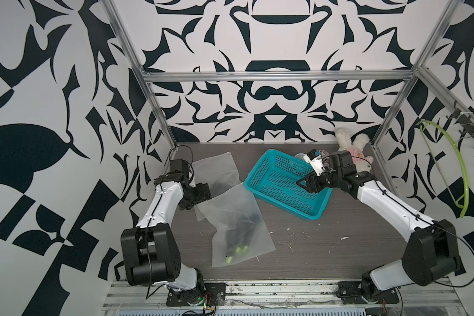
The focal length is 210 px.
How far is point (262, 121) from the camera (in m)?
1.145
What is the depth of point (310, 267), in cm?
81.5
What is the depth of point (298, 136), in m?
1.232
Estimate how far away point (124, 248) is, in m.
0.432
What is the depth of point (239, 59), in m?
0.904
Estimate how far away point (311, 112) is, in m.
1.112
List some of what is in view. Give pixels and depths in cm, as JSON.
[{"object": "green tube hoop", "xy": [427, 122], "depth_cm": 85.1}]
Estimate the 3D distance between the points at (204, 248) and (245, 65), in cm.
78.7
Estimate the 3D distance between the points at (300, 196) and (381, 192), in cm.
47.7
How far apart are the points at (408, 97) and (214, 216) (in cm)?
103.8
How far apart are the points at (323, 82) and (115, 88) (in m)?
0.858
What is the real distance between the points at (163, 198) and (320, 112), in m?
0.877
